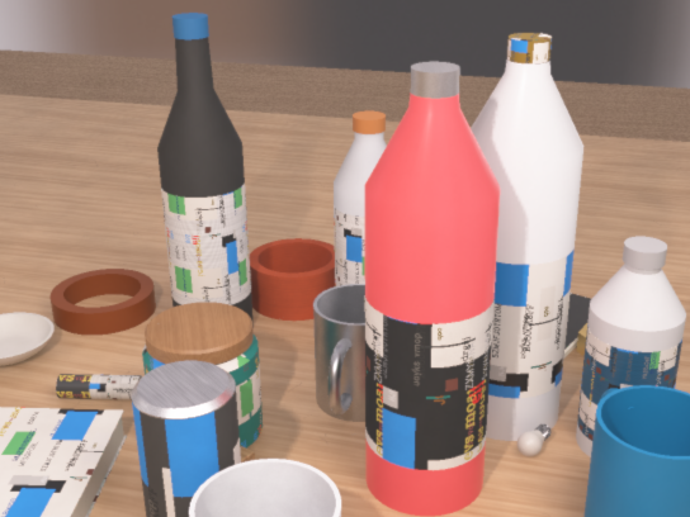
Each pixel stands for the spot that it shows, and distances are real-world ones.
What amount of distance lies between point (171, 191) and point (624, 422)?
16.99 inches

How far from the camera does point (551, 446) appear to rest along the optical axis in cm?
74.3

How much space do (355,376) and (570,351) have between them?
0.229m

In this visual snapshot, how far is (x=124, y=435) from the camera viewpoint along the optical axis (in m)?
0.766

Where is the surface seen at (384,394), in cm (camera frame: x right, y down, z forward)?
(2.7, 9.3, 64.4)

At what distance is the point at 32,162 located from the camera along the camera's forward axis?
139.8 cm

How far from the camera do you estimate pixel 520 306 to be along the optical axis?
0.701 m

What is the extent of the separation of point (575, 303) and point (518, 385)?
24.5 cm

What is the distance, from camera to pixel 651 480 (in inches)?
22.63

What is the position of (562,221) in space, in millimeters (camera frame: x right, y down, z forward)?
(157, -27, 682)

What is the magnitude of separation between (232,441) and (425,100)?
249 mm

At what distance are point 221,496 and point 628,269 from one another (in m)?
0.327

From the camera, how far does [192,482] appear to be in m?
0.599

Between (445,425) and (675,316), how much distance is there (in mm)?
187

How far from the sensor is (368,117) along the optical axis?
84.3 centimetres

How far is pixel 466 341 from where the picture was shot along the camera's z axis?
0.618 m

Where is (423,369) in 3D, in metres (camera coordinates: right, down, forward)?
(0.051, 0.073, 0.621)

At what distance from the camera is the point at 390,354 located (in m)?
0.627

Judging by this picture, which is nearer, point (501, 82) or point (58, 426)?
point (501, 82)
